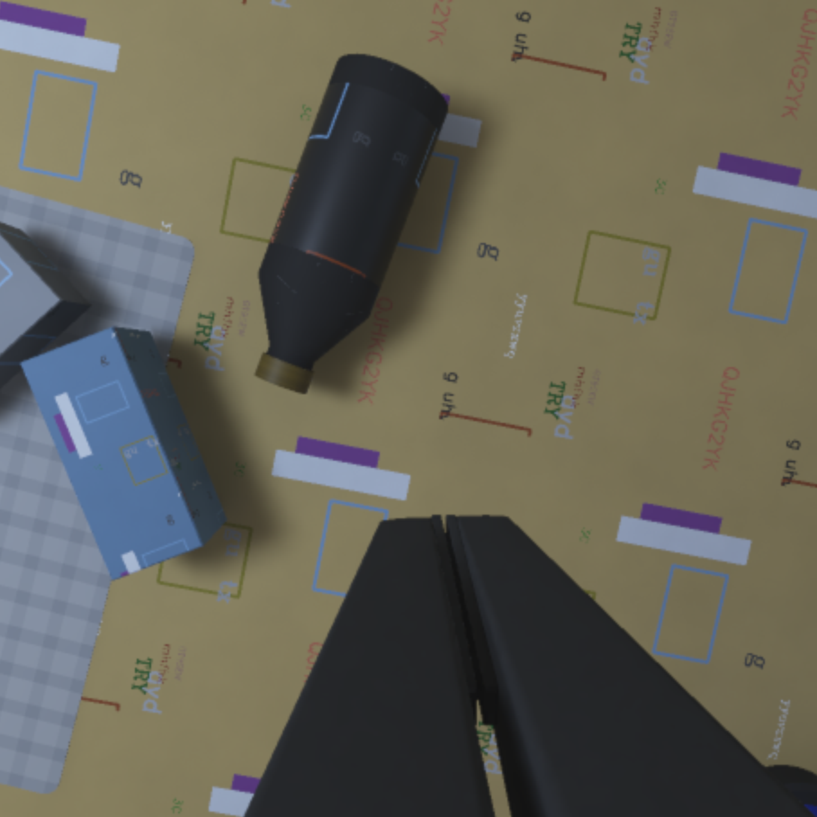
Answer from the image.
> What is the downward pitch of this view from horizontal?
Approximately 85 deg
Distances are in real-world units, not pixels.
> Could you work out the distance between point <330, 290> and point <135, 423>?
Approximately 12 cm
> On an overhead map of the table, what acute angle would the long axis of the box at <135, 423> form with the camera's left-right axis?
Approximately 69 deg
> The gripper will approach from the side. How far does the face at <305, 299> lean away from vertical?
Approximately 61 deg
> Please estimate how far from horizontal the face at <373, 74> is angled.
Approximately 14 deg
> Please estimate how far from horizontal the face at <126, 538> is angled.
Approximately 0 deg
